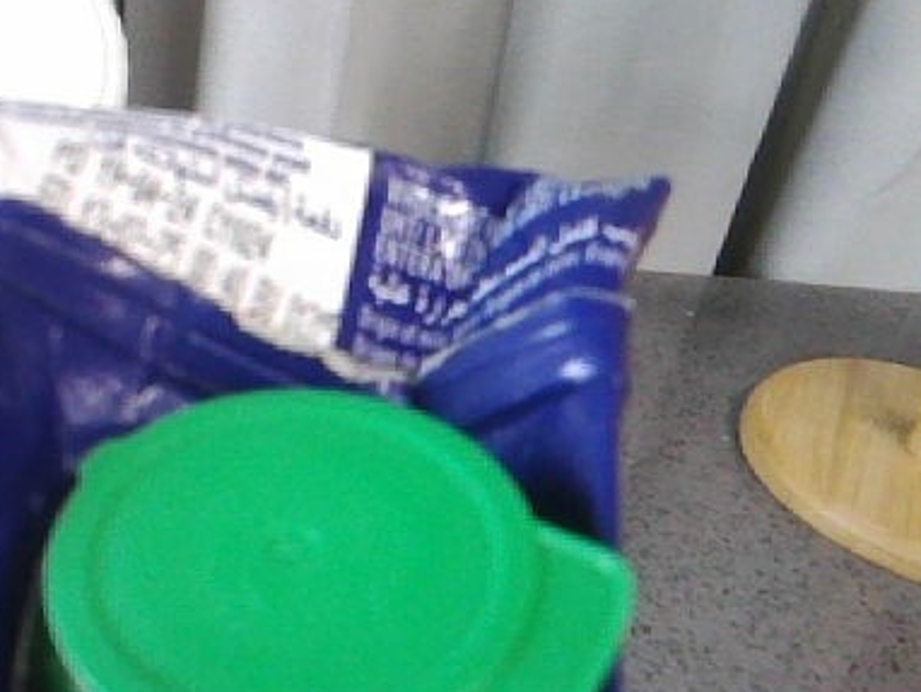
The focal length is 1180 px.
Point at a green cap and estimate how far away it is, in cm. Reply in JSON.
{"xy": [317, 606], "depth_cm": 6.9}
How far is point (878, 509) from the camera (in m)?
0.395
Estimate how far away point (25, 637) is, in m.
0.076
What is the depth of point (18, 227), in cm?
7.8
